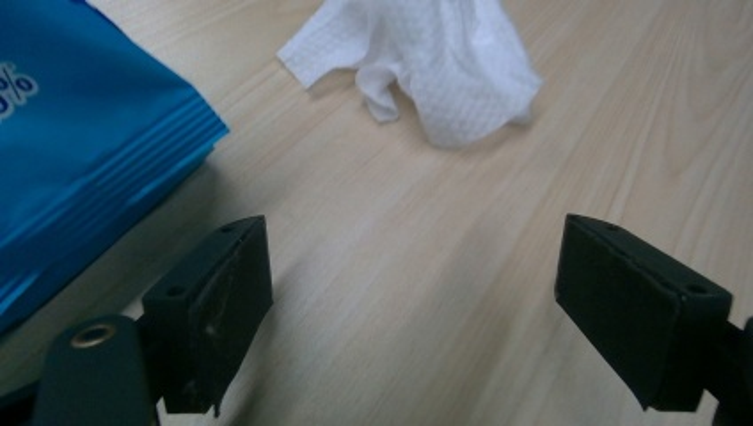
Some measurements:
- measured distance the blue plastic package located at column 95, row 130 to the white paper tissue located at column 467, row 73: 11.6 cm
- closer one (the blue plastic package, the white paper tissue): the blue plastic package
